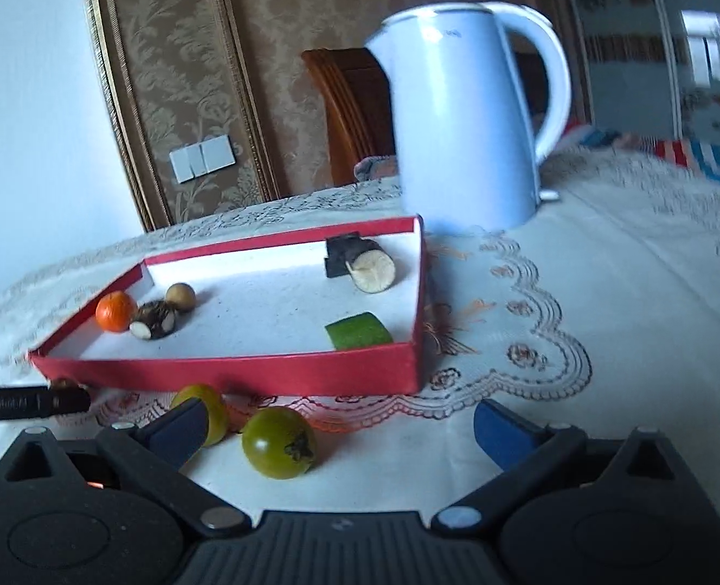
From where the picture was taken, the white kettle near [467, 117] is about 14 inches away.
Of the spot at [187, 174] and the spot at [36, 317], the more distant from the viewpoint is the spot at [187, 174].
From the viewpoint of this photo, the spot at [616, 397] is 7 inches away.
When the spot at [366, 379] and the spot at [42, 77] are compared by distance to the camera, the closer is the spot at [366, 379].
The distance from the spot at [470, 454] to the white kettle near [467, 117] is 12 inches.
